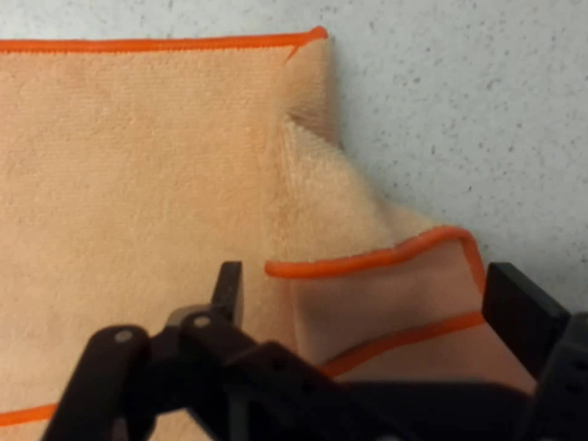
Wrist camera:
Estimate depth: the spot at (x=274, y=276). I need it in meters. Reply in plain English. Looks like 0.193 m.
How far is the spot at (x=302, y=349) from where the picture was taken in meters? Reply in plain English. About 0.194 m from the camera.
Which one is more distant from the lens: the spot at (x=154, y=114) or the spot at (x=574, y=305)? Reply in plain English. The spot at (x=574, y=305) is further away.
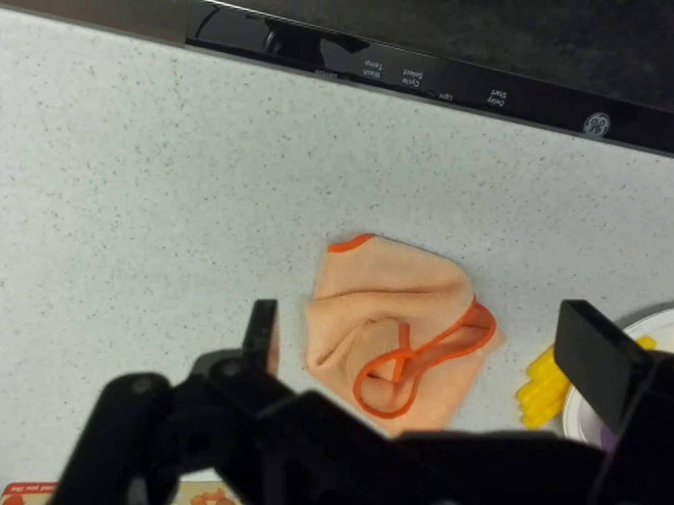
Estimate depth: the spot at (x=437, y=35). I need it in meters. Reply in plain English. Looks like 1.139 m.
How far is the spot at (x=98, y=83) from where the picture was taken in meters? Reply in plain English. About 0.301 m from the camera.
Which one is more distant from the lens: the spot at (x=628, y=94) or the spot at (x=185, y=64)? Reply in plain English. The spot at (x=628, y=94) is further away.
